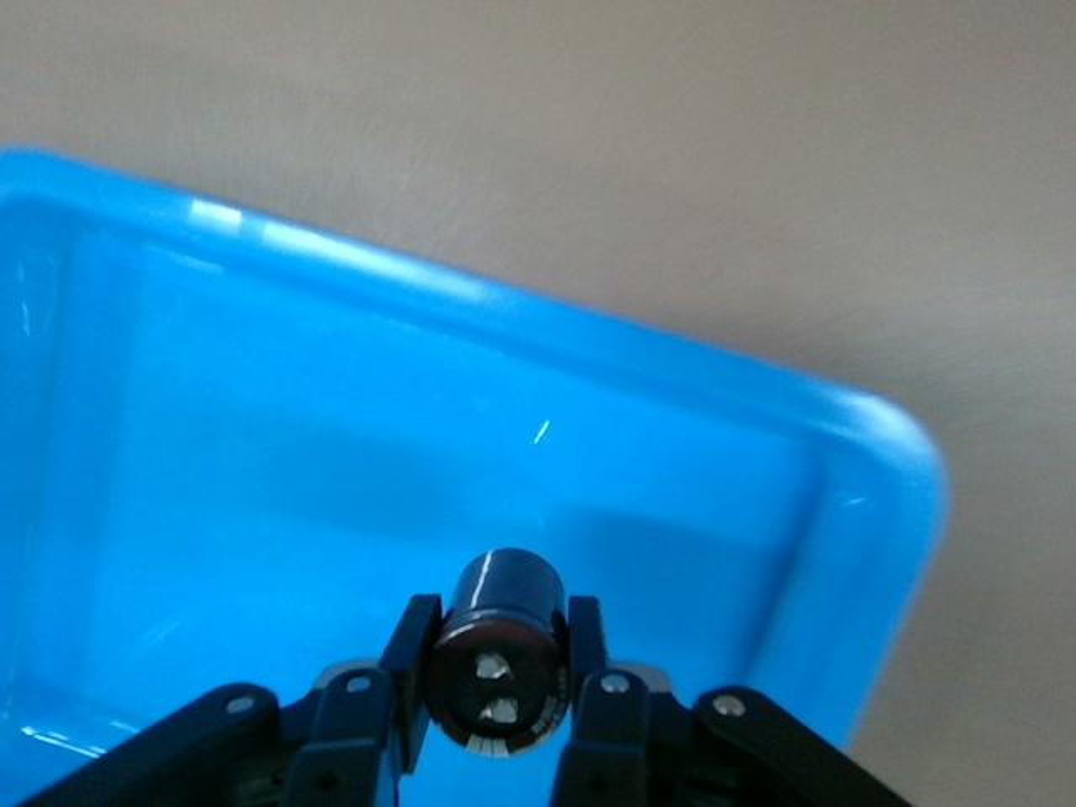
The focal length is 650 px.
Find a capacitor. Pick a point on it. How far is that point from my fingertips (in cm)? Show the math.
Where the fingertips would meet: pixel (502, 657), depth ≈ 16.4 cm
Capacitor: pixel (498, 648), depth ≈ 13.2 cm
Forward = object depth - fingertip depth = 13.2 - 16.4 = -3.2 cm
Right of the fingertips ≈ 0.1 cm
Down from the fingertips ≈ -1.4 cm
Distance = √(forward² + right² + down²) = √((-3.2)² + 0.1² + (-1.4)²) = 3.5 cm
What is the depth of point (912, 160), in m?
0.210
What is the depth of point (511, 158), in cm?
22.1
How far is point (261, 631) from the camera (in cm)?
26.2
